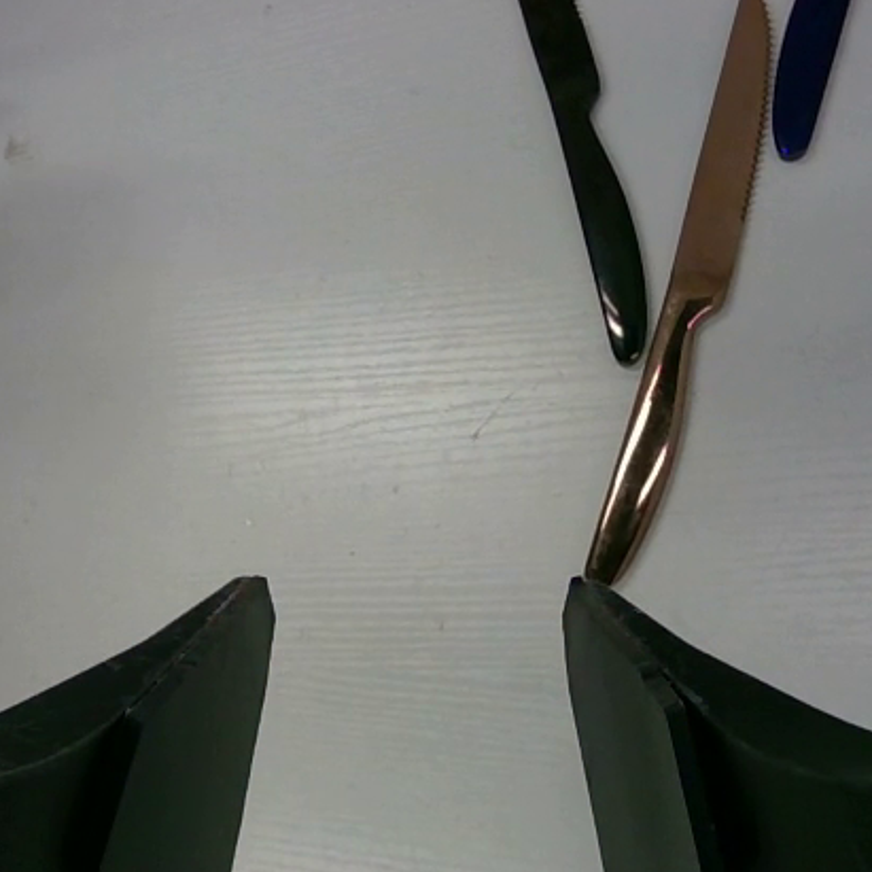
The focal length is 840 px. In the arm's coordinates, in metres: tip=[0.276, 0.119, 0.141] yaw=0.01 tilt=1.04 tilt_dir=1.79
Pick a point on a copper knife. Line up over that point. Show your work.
Copper knife: pixel (720, 198)
Going straight down, the gripper lands at: (557, 600)
Error right in the image ≈ 0.059 m
Error up in the image ≈ 0.131 m
Image right, in the arm's axes = (cos(yaw), sin(yaw)) = (cos(0.01), sin(0.01)) = (1.000, 0.010)
Image up, in the arm's axes = (-sin(yaw), cos(yaw)) = (-0.010, 1.000)
Move = error right × image right + error up × image up = 0.059 × (1.000, 0.010) + 0.131 × (-0.010, 1.000) = (0.058, 0.132) m
Target = tip + move = (0.276, 0.119) + (0.058, 0.132) = (0.334, 0.251) m
Length of the move = √(0.058² + 0.132²) = 0.144 m
Lined up to begin with (within 0.02 m)? 0.144 ≥ 0.02, so no
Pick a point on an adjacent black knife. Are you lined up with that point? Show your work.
Adjacent black knife: pixel (554, 26)
Going straight down, the gripper lands at: (557, 600)
Error right in the image ≈ 0.006 m
Error up in the image ≈ 0.208 m
Image right, in the arm's axes = (cos(yaw), sin(yaw)) = (cos(0.01), sin(0.01)) = (1.000, 0.010)
Image up, in the arm's axes = (-sin(yaw), cos(yaw)) = (-0.010, 1.000)
Move = error right × image right + error up × image up = 0.006 × (1.000, 0.010) + 0.208 × (-0.010, 1.000) = (0.004, 0.208) m
Target = tip + move = (0.276, 0.119) + (0.004, 0.208) = (0.280, 0.327) m
Length of the move = √(0.004² + 0.208²) = 0.208 m
Lined up (within 0.02 m)? 0.208 ≥ 0.02, so no
